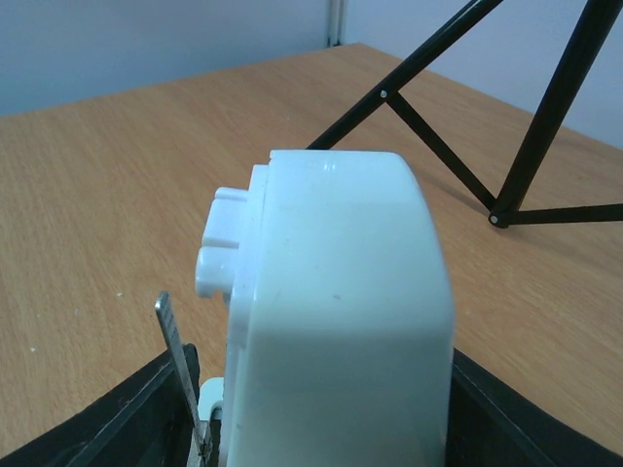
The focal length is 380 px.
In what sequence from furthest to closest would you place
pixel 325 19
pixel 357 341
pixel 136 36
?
pixel 325 19
pixel 136 36
pixel 357 341

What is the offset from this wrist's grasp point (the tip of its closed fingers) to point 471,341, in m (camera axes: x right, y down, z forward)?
(0.113, 0.044, 0.170)

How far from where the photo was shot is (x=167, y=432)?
80mm

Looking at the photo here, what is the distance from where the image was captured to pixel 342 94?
1.850ft

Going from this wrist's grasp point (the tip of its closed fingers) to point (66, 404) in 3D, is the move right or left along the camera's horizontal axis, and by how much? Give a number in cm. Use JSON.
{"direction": "left", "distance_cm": 14.4}

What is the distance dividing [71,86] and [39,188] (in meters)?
0.26

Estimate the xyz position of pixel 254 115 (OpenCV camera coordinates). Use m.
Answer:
(-0.071, -0.152, 0.503)

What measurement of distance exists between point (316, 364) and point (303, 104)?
0.51 metres

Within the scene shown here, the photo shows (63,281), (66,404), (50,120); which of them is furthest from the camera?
(50,120)

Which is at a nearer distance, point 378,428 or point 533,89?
point 378,428

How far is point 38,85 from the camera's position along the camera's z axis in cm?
53.1

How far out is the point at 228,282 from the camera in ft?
0.22

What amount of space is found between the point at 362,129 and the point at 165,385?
0.45 metres

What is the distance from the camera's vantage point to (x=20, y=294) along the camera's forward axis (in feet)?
0.92

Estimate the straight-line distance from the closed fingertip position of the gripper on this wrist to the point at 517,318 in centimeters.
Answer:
24.2

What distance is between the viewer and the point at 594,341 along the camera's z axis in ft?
0.88

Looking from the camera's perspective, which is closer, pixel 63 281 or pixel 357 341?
pixel 357 341

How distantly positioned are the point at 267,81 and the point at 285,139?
0.18 meters

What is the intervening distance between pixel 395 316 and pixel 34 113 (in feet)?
1.91

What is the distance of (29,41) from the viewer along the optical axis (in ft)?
1.65

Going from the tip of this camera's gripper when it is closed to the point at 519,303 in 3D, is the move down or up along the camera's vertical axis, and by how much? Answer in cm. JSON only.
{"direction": "down", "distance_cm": 2.2}

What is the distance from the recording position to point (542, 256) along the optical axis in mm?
330

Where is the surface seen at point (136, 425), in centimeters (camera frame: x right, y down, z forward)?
(-2.9, 3.3, 6.5)

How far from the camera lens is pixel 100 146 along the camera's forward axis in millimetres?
434

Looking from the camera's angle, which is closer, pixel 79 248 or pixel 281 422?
pixel 281 422

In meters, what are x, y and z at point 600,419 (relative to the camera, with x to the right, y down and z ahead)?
(0.175, 0.114, 0.228)

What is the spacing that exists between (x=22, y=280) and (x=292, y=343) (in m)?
0.32
